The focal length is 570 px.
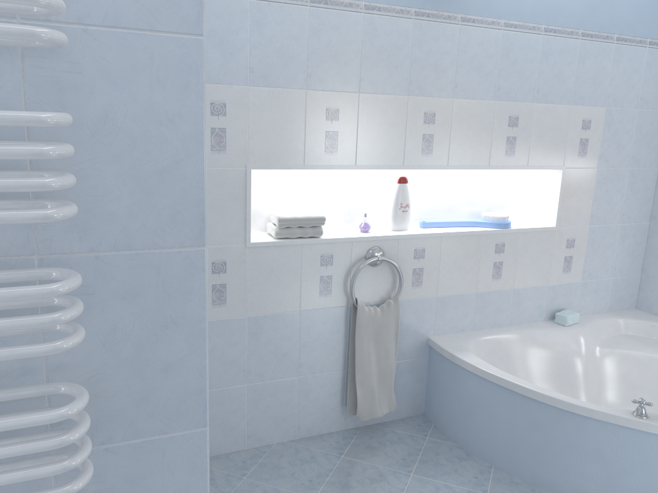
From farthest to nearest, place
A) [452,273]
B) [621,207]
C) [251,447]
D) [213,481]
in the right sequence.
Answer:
[621,207], [452,273], [251,447], [213,481]

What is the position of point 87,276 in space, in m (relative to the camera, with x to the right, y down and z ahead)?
(-0.37, 0.05, 0.88)

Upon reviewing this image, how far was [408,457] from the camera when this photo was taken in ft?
8.84

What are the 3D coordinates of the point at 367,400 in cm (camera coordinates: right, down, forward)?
(19, 76, 281)

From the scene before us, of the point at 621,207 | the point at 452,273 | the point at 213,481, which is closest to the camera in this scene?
the point at 213,481

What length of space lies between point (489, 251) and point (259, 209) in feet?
4.09

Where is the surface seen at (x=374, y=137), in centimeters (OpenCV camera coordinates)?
(21, -50, 262)

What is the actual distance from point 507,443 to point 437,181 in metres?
1.34

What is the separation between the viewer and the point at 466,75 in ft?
9.00

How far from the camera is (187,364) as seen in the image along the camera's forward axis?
0.98m

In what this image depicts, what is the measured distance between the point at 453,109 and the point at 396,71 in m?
0.36

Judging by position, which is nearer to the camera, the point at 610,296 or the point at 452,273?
the point at 452,273

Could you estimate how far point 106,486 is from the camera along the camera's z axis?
971 mm

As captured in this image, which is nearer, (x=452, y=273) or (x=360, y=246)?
(x=360, y=246)

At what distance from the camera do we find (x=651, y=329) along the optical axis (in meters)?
3.37

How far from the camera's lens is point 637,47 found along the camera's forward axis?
3136mm

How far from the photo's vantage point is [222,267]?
247 centimetres

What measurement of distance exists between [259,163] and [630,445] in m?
1.89

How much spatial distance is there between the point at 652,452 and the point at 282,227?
1755 mm

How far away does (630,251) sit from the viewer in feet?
11.4

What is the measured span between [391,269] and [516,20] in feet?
4.49

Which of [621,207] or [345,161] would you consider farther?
[621,207]

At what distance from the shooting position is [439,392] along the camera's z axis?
2936 millimetres
